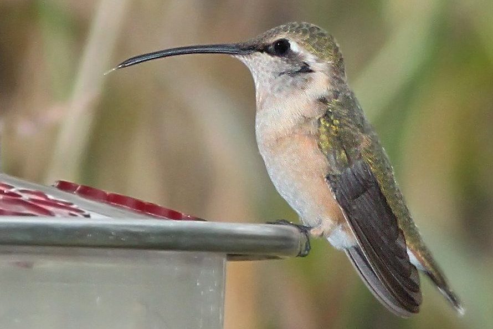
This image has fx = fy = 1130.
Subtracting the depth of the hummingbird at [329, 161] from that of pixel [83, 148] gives 49 millimeters.
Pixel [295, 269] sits 269 millimeters from the camera.
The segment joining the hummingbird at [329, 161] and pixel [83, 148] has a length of 74 millimeters.
